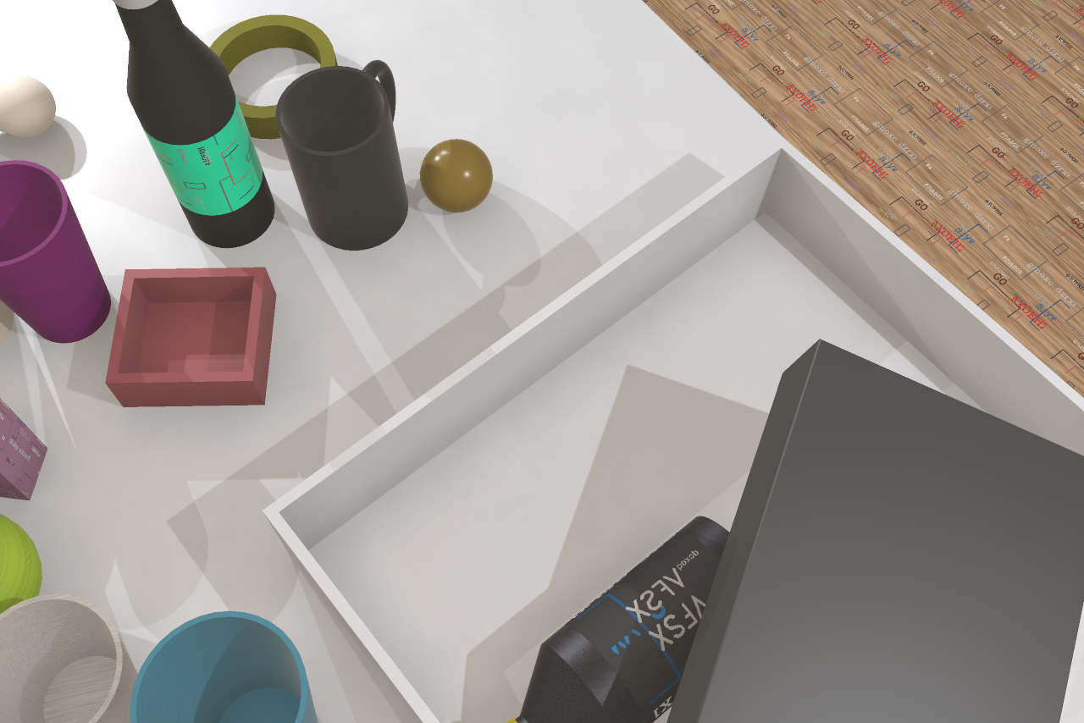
1. Distance from the cup at (55, 268) to the mug at (354, 178)?
Options: 18.8 cm | 9.6 cm | 36.6 cm | 71.2 cm
18.8 cm
2. How far away does the cup at (55, 268) sit from the point where this was shot?
Options: 73.3 cm | 20.9 cm | 39.1 cm | 11.2 cm
73.3 cm
3. distance camera the tray at (192, 337)
Options: 80.7 cm | 29.8 cm | 49.0 cm
80.7 cm
4. Camera-to-ball at (456, 175) range?
Options: 151.4 cm | 81.2 cm
81.2 cm
